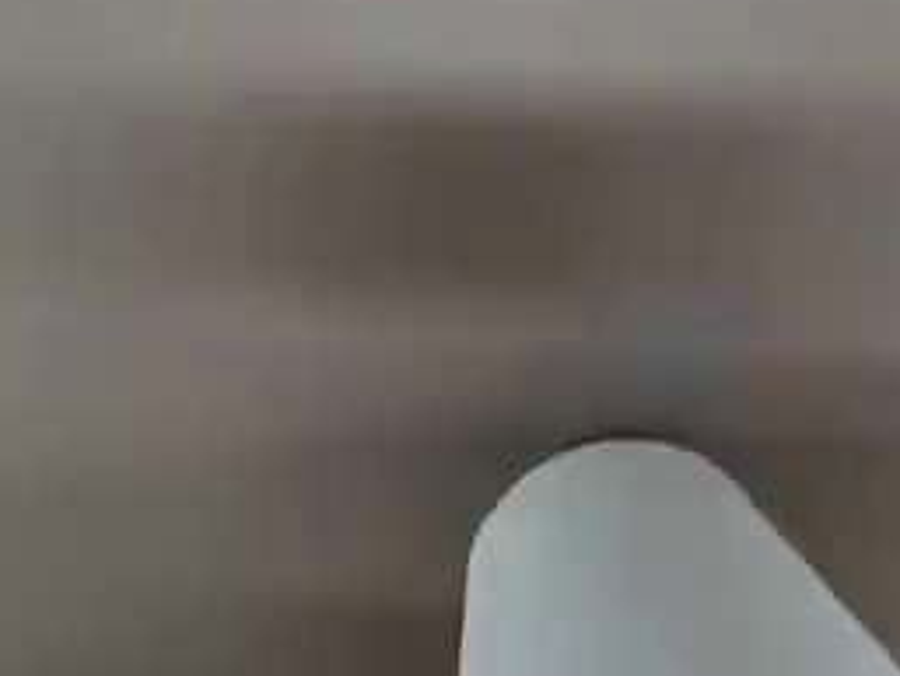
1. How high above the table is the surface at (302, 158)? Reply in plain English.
Its height is 0.0 inches.
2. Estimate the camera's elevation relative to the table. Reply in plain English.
The camera is at 9.4 inches.
